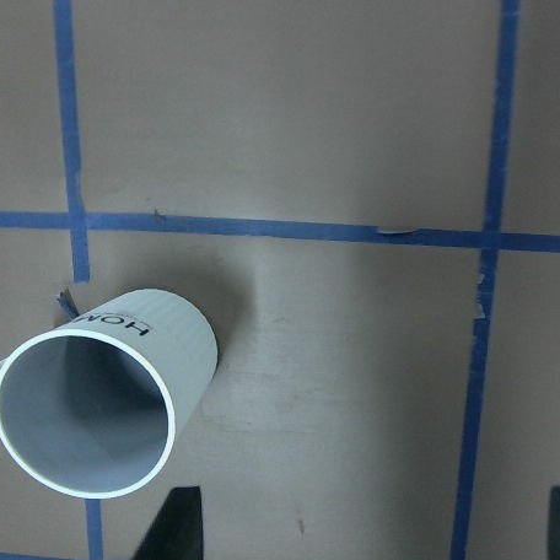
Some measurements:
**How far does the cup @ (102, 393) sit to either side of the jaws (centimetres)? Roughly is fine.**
Left by 15 centimetres.

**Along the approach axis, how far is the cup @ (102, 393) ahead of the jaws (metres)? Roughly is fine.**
Approximately 0.17 metres.

